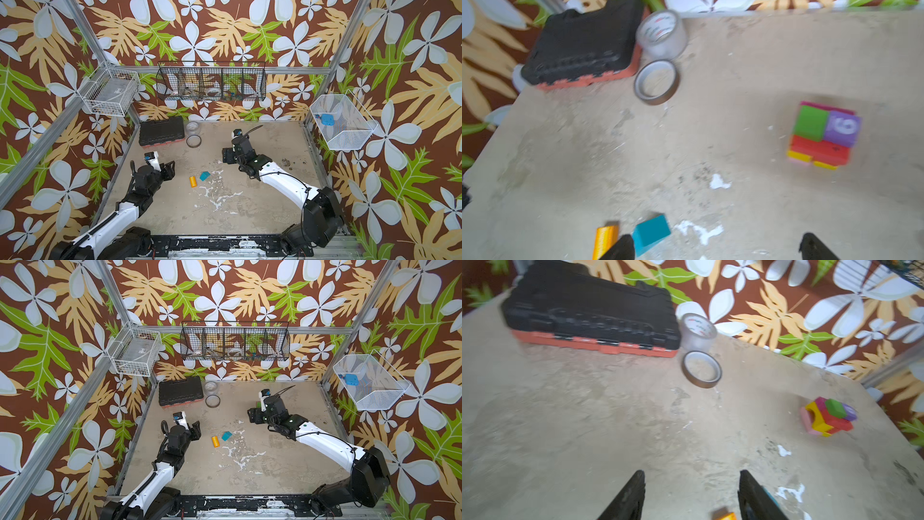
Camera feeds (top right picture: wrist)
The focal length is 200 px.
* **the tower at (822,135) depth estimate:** 0.216 meters.
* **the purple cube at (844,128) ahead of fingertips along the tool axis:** 0.126 meters.
